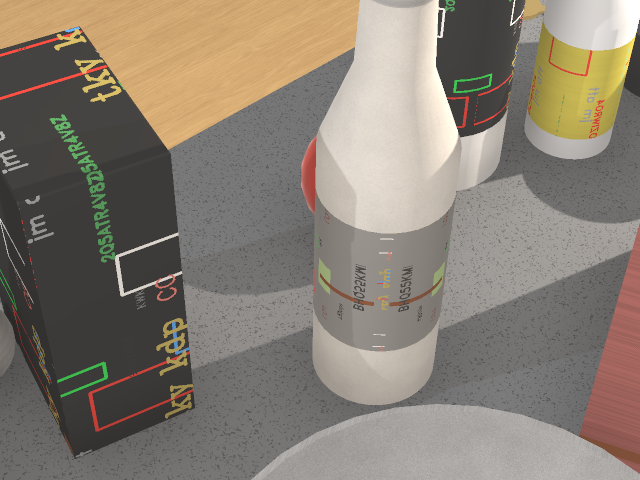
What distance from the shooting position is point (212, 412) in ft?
1.862

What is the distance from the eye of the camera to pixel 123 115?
470 millimetres

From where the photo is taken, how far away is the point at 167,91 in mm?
1989

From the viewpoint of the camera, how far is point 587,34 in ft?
2.095

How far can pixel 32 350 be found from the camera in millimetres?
547

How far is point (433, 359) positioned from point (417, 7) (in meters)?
0.205

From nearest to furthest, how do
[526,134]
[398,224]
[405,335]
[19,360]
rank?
[398,224]
[405,335]
[19,360]
[526,134]

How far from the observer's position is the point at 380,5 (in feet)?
1.423

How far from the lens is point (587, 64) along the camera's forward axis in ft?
2.137

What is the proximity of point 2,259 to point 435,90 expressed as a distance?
20.6 centimetres

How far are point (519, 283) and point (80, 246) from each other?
258 millimetres

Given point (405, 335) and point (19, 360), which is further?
point (19, 360)

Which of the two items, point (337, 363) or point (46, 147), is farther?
point (337, 363)

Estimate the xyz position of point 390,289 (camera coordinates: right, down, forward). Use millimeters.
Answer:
(30, 21, 514)

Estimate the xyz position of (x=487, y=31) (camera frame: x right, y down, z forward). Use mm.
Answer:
(84, -105, 604)

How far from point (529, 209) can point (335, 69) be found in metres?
0.165

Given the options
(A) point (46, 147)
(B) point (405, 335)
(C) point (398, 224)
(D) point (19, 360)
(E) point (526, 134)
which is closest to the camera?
(A) point (46, 147)

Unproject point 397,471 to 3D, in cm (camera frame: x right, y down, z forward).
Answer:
(3.2, 9.5, 49.5)

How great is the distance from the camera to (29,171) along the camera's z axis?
44.6 centimetres

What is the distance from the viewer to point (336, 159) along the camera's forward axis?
47.9cm

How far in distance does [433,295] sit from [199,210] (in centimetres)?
18.0

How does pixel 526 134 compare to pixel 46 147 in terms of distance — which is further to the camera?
pixel 526 134

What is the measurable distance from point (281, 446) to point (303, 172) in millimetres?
151
